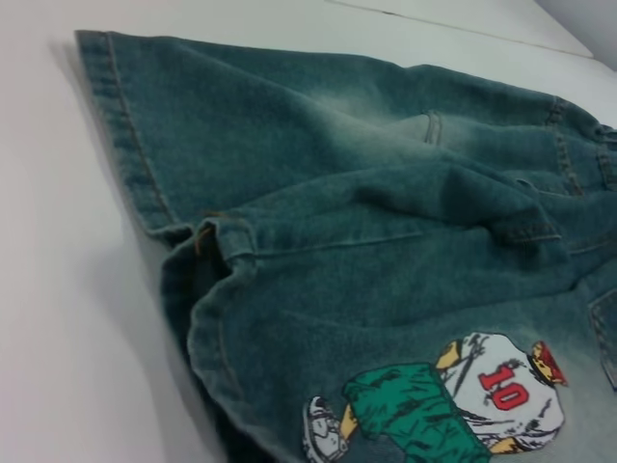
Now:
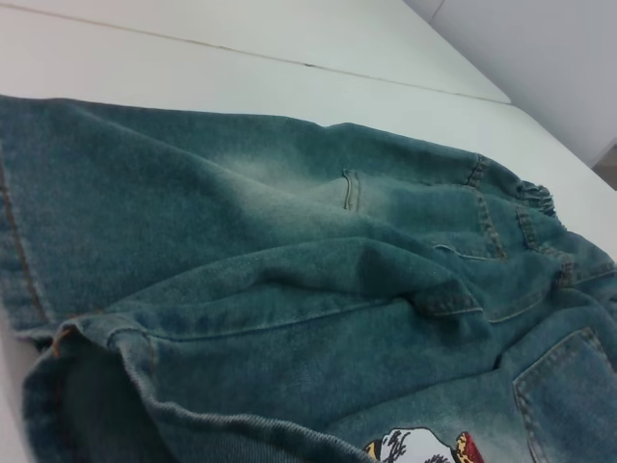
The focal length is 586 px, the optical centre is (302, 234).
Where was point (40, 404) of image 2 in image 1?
[176, 287]
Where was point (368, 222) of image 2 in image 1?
[448, 155]
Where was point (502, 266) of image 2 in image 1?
[580, 203]
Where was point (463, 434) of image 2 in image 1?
[538, 343]
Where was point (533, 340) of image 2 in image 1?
[609, 270]
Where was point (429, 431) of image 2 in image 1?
[506, 337]
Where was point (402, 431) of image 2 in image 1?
[481, 335]
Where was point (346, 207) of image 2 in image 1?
[427, 142]
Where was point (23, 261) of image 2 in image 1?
[150, 177]
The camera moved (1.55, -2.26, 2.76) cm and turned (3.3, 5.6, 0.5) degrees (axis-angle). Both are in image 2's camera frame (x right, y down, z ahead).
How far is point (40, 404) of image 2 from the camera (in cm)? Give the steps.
Same point in image 1: (176, 287)
Lens distortion: small
Corrected for the turn = (176, 287) rotated by (-3.3, -5.6, -0.5) degrees = (114, 325)
Shift in y = 325 - 404 = -79 px
Pixels from centre = 325 - 234 = 91 px
Depth = (focal length · move down - pixels from centre · move ahead) / shift = (586 · (-2.26) - 91 · 2.76) / (-79) = (-1324.36 - 251.16) / (-79) = -1575.52 / (-79) = 19.9 cm
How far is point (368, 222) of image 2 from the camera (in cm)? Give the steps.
Same point in image 1: (448, 155)
Lens distortion: small
Corrected for the turn = (448, 155) rotated by (-3.3, -5.6, -0.5) degrees = (387, 189)
Shift in y = 189 - 222 = -33 px
Pixels from centre = 189 - 234 = -45 px
Depth = (focal length · move down - pixels from centre · move ahead) / shift = (586 · (-2.26) - (-45) · 2.76) / (-33) = (-1324.36 - (-124.2)) / (-33) = -1200.16 / (-33) = 36.4 cm
